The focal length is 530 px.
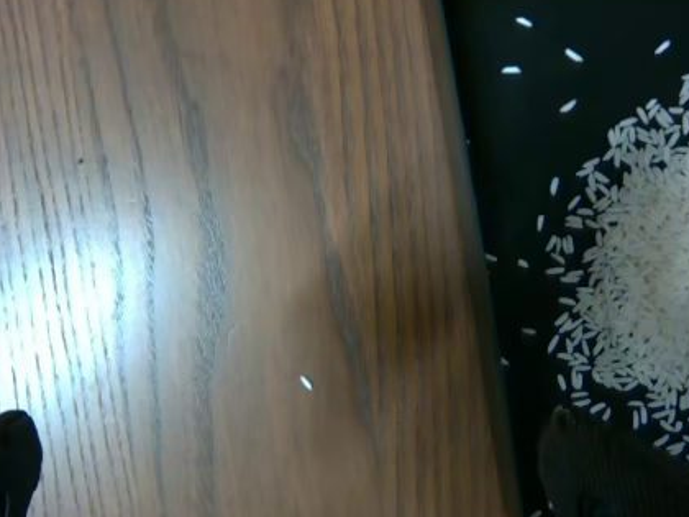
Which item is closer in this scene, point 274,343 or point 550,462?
point 550,462

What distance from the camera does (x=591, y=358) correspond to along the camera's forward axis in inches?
8.23

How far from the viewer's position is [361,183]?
0.20 meters

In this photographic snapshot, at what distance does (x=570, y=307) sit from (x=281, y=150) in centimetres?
12.2

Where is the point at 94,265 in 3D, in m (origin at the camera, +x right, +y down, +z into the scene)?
(-0.096, 0.003, 0.195)

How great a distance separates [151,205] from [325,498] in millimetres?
131

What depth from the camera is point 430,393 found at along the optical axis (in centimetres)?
20.8

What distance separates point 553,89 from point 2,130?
206 mm

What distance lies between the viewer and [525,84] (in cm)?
20.0

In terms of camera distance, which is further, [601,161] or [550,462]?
[601,161]

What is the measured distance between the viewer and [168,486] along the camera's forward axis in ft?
0.67

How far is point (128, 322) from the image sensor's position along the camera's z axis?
197 mm

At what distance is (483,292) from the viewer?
0.679ft

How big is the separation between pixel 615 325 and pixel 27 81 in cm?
23.9

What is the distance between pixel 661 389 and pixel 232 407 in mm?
162

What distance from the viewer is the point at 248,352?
202mm

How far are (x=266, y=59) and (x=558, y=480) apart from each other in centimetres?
16.3

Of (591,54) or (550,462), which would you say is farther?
(591,54)

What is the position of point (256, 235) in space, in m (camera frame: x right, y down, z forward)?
(-0.034, -0.009, 0.199)

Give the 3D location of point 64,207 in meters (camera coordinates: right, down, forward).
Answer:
(-0.107, -0.019, 0.192)

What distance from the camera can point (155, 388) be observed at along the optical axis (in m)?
0.20
